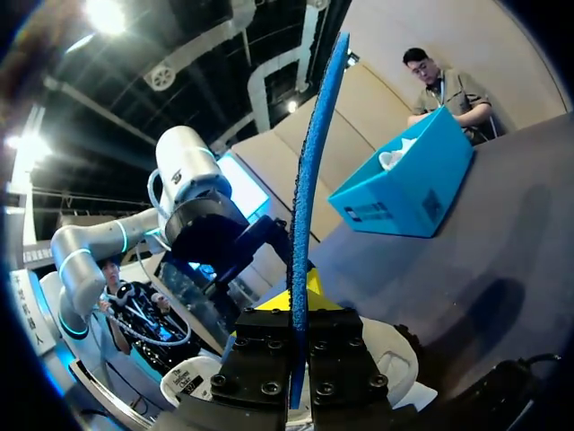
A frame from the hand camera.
Let me check the distance from the spot at [225, 243] to the spot at [248, 154]. I need it in feet. Use a full sentence.
The segment joining the spot at [225, 243] and the spot at [248, 154] has a length of 6.2 ft.

Does the spot at [255, 291] fall at a range of less than 11 ft from the camera? Write 1 for yes and 0 for no.
1

Estimate the real-world distance between the spot at [255, 291] and the spot at [199, 303]. I need it in feet. Use a full sentence.
A straight line from the spot at [255, 291] to the spot at [199, 303] would be 2.6 ft long.

Between the spot at [195, 285] and the spot at [369, 159], what's the distance? I need it in feet. Use a full sentence.
Going straight from the spot at [195, 285] to the spot at [369, 159] covers 7.8 ft.

